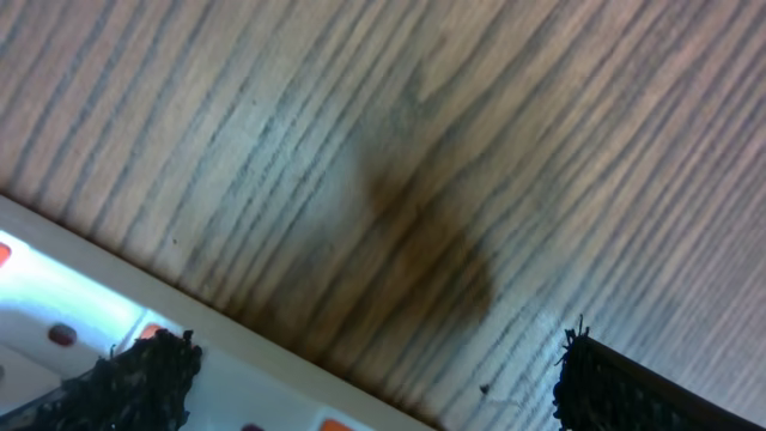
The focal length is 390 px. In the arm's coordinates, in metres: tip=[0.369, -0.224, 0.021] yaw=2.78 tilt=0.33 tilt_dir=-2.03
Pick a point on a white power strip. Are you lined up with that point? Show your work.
White power strip: pixel (70, 286)
Going straight down, the gripper lands at: (376, 315)
Error right in the picture ~ -0.080 m
Error up in the picture ~ 0.015 m
Picture right, in the arm's axes = (cos(yaw), sin(yaw)) = (cos(2.78), sin(2.78)) = (-0.935, 0.354)
Picture up, in the arm's axes = (-sin(yaw), cos(yaw)) = (-0.354, -0.935)
Move = error right * picture right + error up * picture up = -0.080 * (-0.935, 0.354) + 0.015 * (-0.354, -0.935) = (0.069, -0.042) m
New position = tip + move = (0.369, -0.224) + (0.069, -0.042) = (0.438, -0.266) m
Distance to move = sqrt(0.069**2 + (-0.042)**2) = 0.081 m
Lined up (within 0.02 m)? 0.081 >= 0.02, so no
